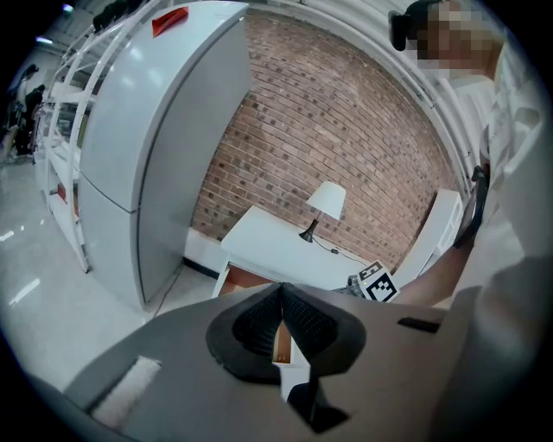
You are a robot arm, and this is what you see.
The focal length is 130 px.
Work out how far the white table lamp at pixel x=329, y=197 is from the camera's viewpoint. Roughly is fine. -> The camera is 663 mm from the white table lamp at pixel x=329, y=197.
